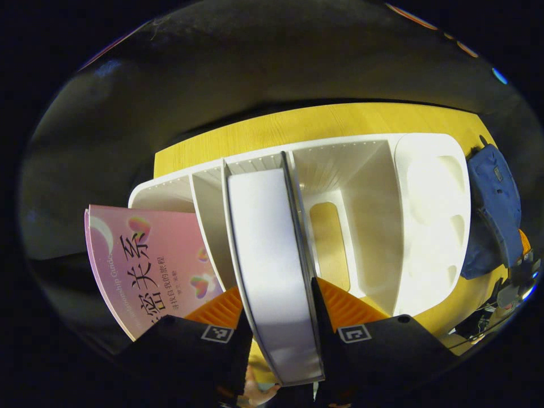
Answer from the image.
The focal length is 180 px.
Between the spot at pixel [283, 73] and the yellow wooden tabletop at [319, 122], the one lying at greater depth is the yellow wooden tabletop at [319, 122].
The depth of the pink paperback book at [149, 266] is one hundred twenty-six millimetres.
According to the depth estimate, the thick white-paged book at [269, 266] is ninety-three millimetres from the camera.
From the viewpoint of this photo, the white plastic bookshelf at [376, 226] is one hundred eighty-one millimetres away.
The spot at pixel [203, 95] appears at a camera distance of two hundred twenty-one millimetres.
